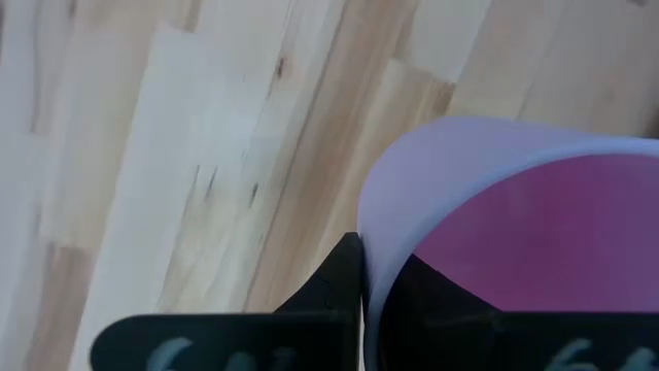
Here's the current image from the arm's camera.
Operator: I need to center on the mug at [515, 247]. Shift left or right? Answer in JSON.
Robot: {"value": "right"}
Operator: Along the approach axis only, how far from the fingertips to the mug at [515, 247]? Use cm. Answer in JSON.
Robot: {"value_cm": 2.2}
